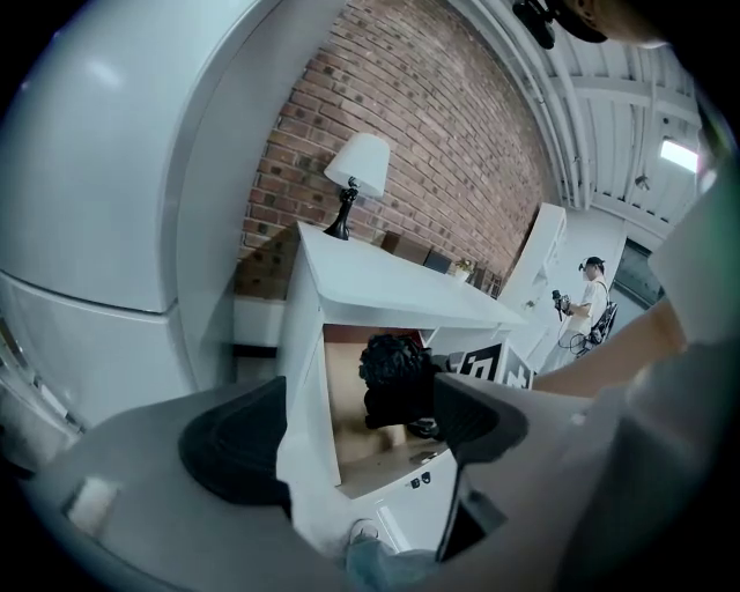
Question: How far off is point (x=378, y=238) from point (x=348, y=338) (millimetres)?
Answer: 578 millimetres.

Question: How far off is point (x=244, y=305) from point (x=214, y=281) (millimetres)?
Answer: 475 millimetres.

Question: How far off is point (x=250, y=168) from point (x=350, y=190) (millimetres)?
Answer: 322 millimetres.

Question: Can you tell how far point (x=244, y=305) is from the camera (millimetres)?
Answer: 711 millimetres.

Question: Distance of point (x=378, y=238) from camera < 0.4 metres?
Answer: Nope.

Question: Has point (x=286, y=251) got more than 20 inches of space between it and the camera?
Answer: Yep.

